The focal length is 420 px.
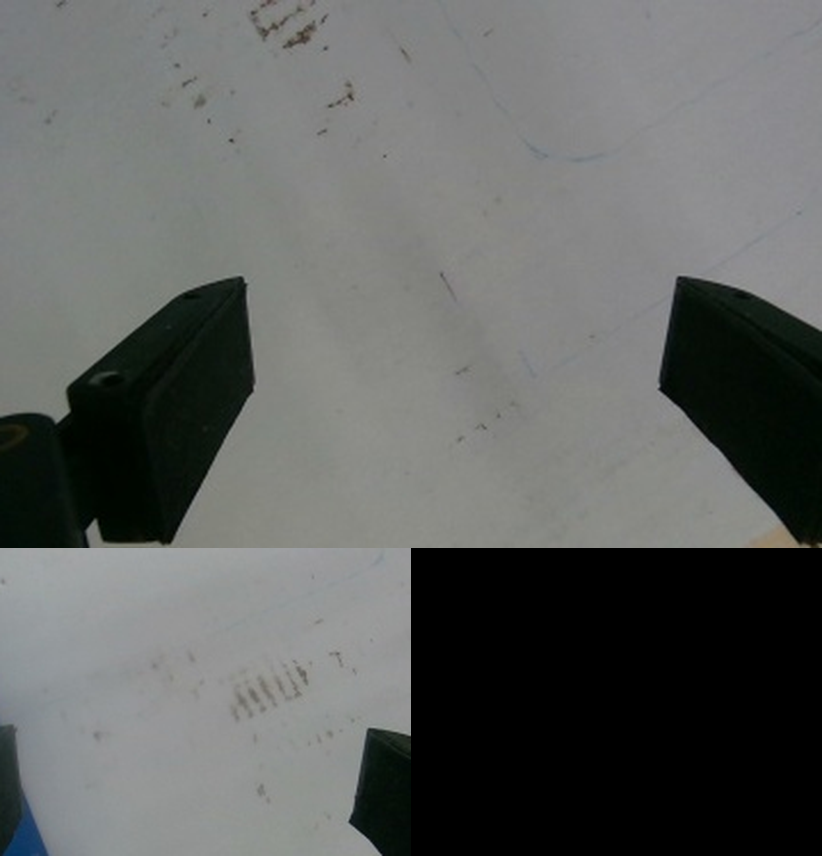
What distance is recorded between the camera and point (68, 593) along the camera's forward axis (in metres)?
0.351

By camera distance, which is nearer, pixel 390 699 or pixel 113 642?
pixel 113 642

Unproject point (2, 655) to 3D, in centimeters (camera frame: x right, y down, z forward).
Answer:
(-17.2, -4.0, 33.9)

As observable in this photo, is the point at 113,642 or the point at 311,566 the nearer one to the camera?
the point at 113,642

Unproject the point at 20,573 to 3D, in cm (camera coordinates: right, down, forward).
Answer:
(-15.9, -11.0, 34.7)

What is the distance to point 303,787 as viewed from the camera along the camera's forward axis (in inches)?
14.37

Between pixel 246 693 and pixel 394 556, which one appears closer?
pixel 246 693

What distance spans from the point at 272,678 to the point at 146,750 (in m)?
0.122

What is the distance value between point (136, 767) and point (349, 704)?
7.39 inches

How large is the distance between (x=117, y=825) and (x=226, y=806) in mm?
92

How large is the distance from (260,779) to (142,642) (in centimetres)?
15.3

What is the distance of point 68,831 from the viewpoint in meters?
0.334

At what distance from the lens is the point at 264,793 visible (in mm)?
360

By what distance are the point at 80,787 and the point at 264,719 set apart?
0.540 feet

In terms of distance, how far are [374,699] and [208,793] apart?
0.161 metres

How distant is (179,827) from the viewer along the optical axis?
1.142 ft

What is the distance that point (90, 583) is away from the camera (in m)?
0.354

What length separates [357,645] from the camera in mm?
380

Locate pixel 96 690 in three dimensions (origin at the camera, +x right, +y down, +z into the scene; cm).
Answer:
(-9.3, -1.0, 34.7)

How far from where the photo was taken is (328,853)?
0.364 m

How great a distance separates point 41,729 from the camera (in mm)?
338
